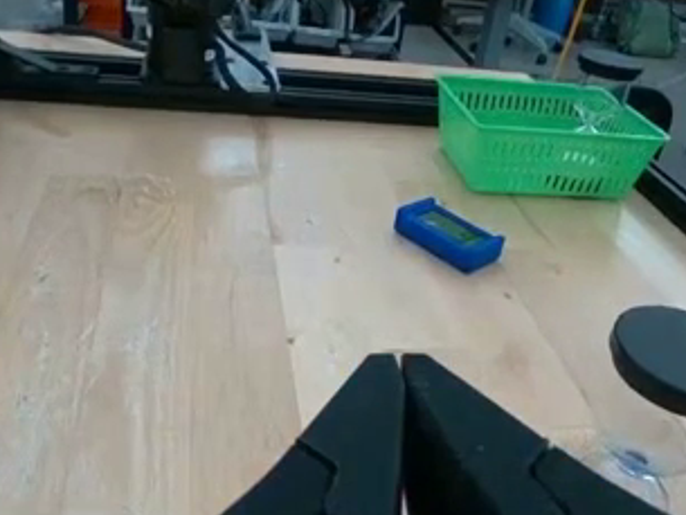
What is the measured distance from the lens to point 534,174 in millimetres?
535

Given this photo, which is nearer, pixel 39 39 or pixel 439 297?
pixel 439 297

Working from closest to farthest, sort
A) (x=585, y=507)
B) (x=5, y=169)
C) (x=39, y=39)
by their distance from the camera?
(x=585, y=507) < (x=5, y=169) < (x=39, y=39)

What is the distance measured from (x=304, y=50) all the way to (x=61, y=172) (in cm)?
181.6

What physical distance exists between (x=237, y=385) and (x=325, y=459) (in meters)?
0.268

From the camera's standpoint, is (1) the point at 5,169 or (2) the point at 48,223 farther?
(1) the point at 5,169

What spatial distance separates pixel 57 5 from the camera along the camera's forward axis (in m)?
2.464

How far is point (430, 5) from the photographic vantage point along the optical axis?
3.476 m

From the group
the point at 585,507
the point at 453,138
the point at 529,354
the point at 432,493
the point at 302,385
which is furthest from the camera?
the point at 453,138

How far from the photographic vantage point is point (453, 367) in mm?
364

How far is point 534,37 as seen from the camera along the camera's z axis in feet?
11.077

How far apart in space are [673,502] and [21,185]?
405mm

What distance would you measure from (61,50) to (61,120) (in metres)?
0.124

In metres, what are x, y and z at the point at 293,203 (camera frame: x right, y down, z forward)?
(-0.034, -0.036, 0.489)

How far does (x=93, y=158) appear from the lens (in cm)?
51.0

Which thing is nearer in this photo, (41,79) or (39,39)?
(41,79)

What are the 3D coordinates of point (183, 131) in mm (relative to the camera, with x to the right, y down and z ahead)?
(-126, -99, 570)

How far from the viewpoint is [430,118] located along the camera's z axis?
0.645m

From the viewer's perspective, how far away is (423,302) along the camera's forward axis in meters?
0.410

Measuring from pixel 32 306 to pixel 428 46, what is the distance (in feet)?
10.833

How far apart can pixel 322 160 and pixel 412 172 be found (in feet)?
0.226

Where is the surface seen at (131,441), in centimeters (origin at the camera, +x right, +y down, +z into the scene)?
(-8.7, 7.5, 29.6)

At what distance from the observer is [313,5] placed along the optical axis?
7.235 ft
